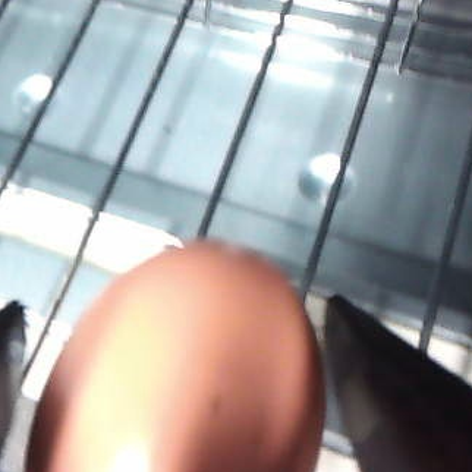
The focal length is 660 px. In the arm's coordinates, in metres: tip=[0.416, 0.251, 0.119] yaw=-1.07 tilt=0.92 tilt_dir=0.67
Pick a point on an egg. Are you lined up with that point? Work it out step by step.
Egg: pixel (179, 389)
Spot straight below the gripper: (179, 319)
Offset right in the picture ≈ 0.003 m
Offset up in the picture ≈ -0.017 m
Picture right, in the arm's axes = (cos(yaw), sin(yaw)) = (cos(-1.07), sin(-1.07)) = (0.480, -0.877)
Picture up, in the arm's axes = (-sin(yaw), cos(yaw)) = (0.877, 0.480)
Move = offset right · picture right + offset up · picture up = 0.003 · (0.480, -0.877) + (-0.017) · (0.877, 0.480) = (-0.013, -0.011) m
Goal = tip + move = (0.416, 0.251) + (-0.013, -0.011) = (0.403, 0.240) m
Length of the move = √((-0.013)² + (-0.011)²) = 0.017 m
Lined up (within 0.02 m)? 0.017 < 0.02, so yes
